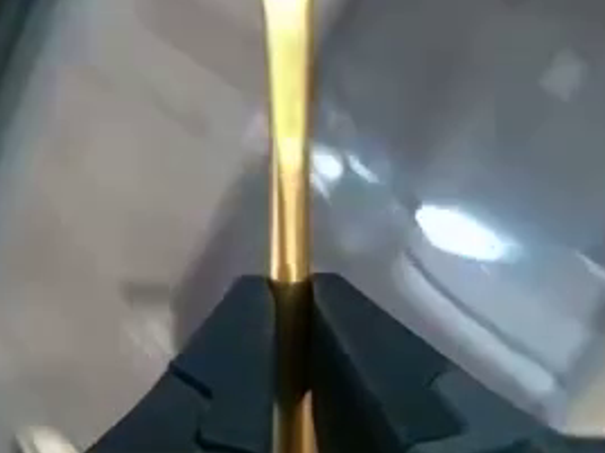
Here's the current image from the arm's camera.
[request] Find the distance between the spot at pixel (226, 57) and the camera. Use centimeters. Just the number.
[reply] 24.2
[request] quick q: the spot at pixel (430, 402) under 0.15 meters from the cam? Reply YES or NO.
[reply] YES.
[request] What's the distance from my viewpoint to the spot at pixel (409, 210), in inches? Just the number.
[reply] 7.6
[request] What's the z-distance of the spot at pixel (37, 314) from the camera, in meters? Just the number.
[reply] 0.305
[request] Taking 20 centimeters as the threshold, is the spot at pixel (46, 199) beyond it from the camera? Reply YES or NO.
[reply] YES.
